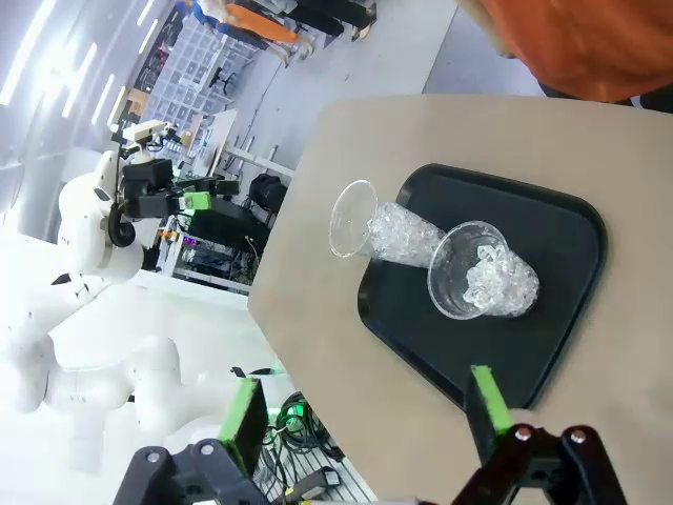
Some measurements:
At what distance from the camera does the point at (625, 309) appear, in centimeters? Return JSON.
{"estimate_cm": 28.5}
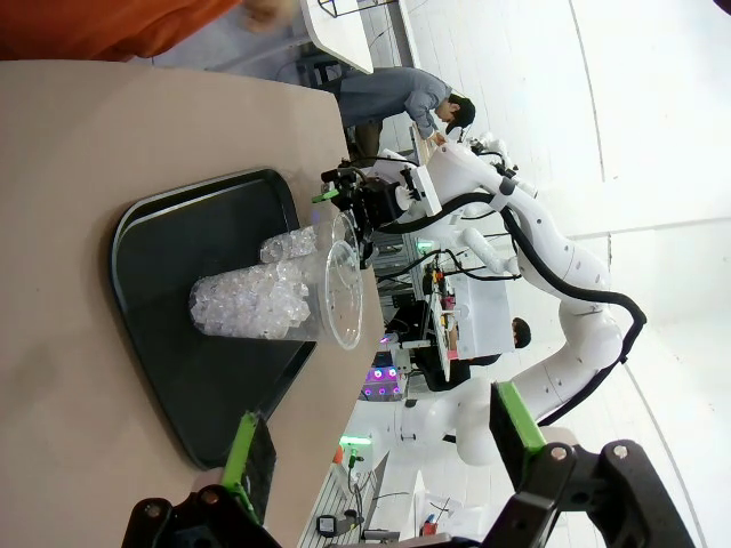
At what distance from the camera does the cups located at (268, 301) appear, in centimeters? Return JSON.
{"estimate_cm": 33.1}
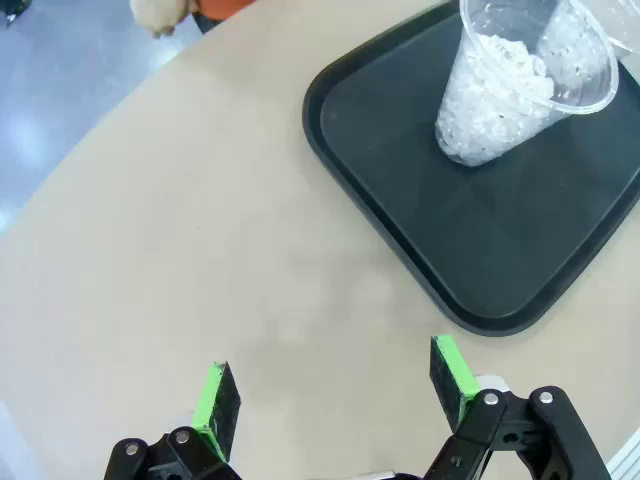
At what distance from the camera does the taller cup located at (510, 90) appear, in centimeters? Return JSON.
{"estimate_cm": 14.4}
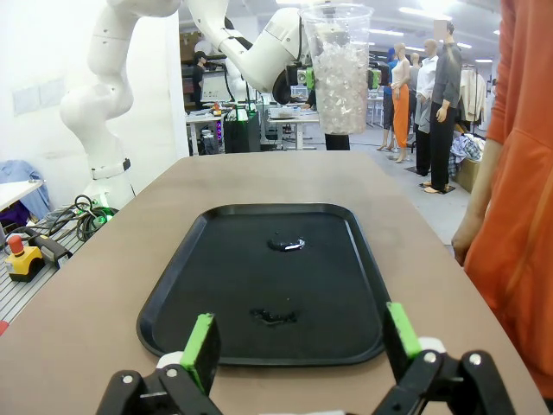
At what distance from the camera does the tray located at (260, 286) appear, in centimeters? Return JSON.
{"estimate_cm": 34.6}
